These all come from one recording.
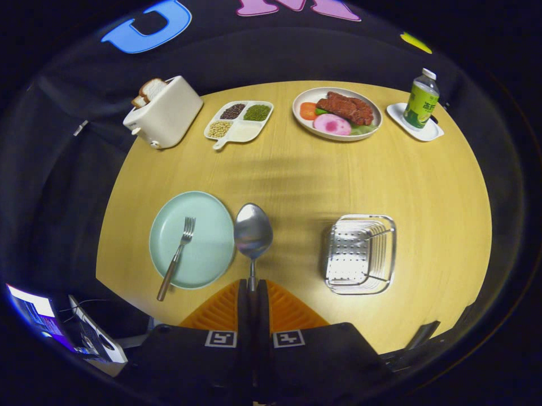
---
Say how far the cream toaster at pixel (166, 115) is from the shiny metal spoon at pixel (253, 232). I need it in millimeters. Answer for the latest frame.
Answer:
Around 444 mm, point to point.
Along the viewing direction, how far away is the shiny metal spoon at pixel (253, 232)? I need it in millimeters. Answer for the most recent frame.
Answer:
Looks like 157 mm.
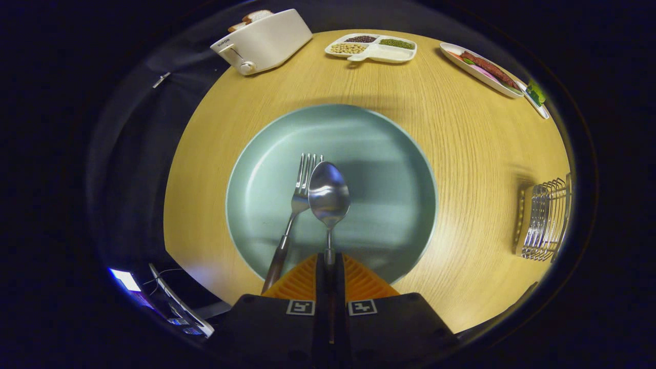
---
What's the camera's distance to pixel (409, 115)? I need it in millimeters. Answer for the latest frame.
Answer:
160 mm, roughly.
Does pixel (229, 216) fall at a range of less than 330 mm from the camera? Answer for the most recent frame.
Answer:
Yes.
